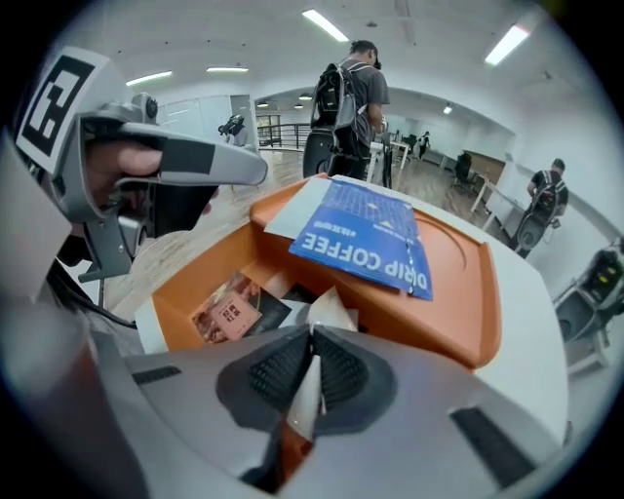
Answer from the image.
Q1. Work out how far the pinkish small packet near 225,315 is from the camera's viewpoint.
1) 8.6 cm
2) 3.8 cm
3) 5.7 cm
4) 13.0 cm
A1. 4)

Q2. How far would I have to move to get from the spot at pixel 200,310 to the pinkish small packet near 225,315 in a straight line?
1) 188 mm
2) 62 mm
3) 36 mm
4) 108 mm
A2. 3)

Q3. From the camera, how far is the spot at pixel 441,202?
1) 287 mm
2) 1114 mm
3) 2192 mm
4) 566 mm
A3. 3)

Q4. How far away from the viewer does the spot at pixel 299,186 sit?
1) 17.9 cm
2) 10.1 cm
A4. 1)

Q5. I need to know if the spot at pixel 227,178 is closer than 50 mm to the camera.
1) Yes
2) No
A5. 2)

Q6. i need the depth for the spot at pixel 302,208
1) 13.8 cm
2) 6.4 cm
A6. 1)

